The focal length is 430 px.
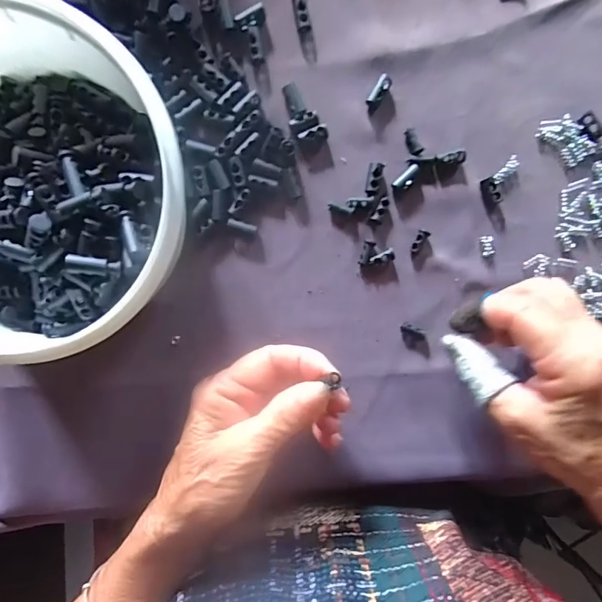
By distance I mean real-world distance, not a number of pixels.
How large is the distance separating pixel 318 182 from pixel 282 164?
1.00 inches

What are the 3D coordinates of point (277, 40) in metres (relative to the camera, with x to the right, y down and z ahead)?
(-0.015, -0.155, 0.286)

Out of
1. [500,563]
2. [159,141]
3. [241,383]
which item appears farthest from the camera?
[500,563]

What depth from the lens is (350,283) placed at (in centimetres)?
28.8

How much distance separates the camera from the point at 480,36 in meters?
0.291

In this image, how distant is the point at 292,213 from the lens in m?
0.287

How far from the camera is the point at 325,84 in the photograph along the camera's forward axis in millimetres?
288

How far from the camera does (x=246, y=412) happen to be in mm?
231

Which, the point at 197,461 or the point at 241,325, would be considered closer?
the point at 197,461

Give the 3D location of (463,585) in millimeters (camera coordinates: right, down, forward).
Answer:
(89, 156, 220)

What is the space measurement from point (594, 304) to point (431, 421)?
0.133 metres

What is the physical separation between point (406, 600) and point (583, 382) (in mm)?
145

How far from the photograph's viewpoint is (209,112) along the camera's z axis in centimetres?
27.6

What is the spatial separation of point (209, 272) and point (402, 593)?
0.724 feet

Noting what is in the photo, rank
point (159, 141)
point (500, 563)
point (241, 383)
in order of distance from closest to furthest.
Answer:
point (159, 141) < point (241, 383) < point (500, 563)

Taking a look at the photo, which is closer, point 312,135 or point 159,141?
point 159,141

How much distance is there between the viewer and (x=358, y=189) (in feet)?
0.944

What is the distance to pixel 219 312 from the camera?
28.6 centimetres

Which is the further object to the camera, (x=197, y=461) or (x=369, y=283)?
(x=369, y=283)

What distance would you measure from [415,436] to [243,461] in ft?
0.424

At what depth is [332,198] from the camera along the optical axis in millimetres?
287

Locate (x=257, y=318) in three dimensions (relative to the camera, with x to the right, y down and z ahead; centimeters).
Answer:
(-2.9, 1.3, 28.8)

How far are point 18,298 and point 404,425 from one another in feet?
0.816
